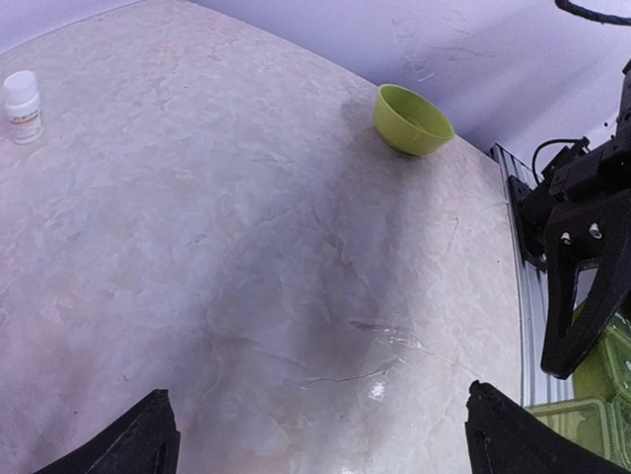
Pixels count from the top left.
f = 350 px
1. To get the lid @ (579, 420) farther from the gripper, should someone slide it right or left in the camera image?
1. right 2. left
1.
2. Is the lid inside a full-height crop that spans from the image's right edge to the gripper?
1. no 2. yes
2.
